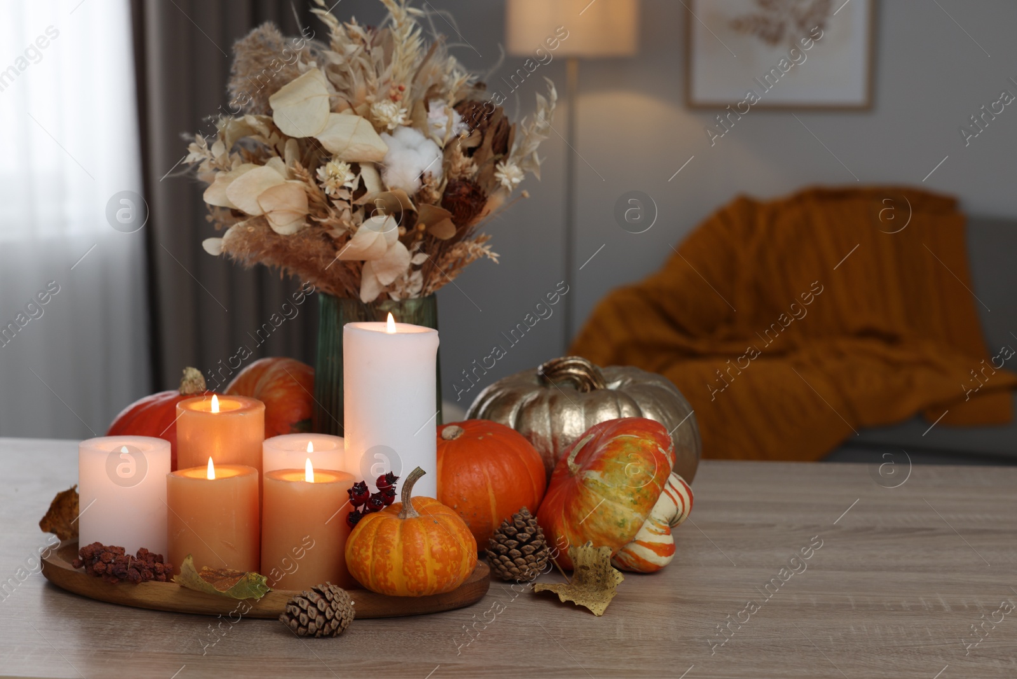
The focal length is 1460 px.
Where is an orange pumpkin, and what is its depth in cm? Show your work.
Pixel: (606, 485)
Edge pixels: (554, 546), (659, 422)
Span in the image = √((659 - 554)² + (546 - 422)²) = 162 px
Real span ≈ 13.2 cm
Distance = focal length · real span / span in the image = 1460 · 13.2 / 162 = 119.0 cm
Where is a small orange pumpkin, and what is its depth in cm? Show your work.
Pixel: (411, 546)
Edge pixels: (346, 553), (476, 541)
Span in the image = √((476 - 346)² + (553 - 541)²) = 131 px
Real span ≈ 9.8 cm
Distance = focal length · real span / span in the image = 1460 · 9.8 / 131 = 109.2 cm
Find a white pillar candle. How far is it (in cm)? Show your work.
Pixel: (389, 401)
Edge pixels: (389, 314), (414, 493)
Span in the image = √((414 - 389)² + (493 - 314)²) = 181 px
Real span ≈ 14.4 cm
Distance = focal length · real span / span in the image = 1460 · 14.4 / 181 = 116.2 cm
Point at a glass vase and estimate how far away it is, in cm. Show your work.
Pixel: (335, 348)
Edge pixels: (314, 429), (431, 294)
Span in the image = √((431 - 314)² + (429 - 294)²) = 179 px
Real span ≈ 15.8 cm
Distance = focal length · real span / span in the image = 1460 · 15.8 / 179 = 128.9 cm
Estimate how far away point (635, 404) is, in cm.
138.9
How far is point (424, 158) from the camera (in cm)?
121.1
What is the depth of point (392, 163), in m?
1.21
